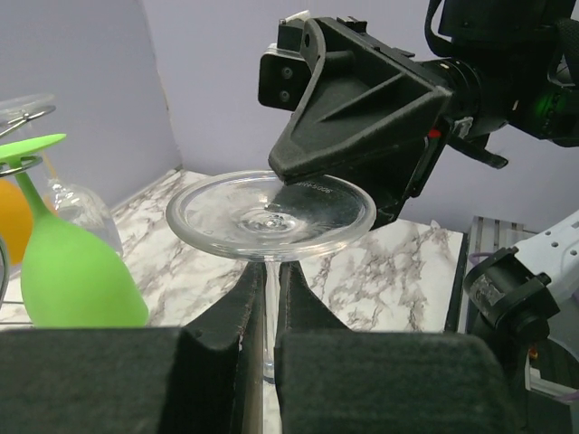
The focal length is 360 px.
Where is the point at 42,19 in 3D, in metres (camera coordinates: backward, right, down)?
(-0.601, -0.429, -0.346)

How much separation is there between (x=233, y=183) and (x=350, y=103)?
0.204ft

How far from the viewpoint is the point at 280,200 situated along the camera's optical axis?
144mm

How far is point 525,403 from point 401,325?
6.50 inches

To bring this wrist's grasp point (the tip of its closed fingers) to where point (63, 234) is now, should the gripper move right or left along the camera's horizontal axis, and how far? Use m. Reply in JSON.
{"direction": "left", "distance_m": 0.167}

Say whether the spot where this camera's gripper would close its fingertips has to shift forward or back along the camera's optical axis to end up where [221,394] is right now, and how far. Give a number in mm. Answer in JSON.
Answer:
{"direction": "back", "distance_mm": 94}

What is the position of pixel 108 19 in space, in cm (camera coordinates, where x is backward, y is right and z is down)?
(-70.5, -37.1, -40.6)

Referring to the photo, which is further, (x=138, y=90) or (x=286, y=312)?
(x=138, y=90)

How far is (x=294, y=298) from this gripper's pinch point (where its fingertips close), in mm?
51

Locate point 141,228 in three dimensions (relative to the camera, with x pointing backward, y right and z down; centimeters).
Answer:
(-74.1, -31.6, 1.4)

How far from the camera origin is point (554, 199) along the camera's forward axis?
2.068 ft

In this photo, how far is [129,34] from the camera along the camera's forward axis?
29.77 inches

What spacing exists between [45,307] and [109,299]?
43mm

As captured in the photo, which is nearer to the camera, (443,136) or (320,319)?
(320,319)

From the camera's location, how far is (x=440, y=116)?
173 millimetres

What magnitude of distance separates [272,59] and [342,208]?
0.165 m

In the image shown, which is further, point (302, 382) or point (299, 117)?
point (299, 117)

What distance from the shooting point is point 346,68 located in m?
0.183

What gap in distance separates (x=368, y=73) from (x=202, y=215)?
11.4 centimetres

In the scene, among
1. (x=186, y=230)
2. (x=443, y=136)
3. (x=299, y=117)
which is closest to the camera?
(x=186, y=230)

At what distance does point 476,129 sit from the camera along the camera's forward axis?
0.233 metres

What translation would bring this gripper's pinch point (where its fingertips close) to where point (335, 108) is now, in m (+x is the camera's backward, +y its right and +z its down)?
(-0.008, 0.026, -0.069)

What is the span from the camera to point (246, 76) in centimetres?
75.5

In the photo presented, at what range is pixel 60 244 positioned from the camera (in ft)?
0.865

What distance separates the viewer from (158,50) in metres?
0.814

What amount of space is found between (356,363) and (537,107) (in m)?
0.269

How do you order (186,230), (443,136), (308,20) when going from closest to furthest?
(186,230)
(443,136)
(308,20)
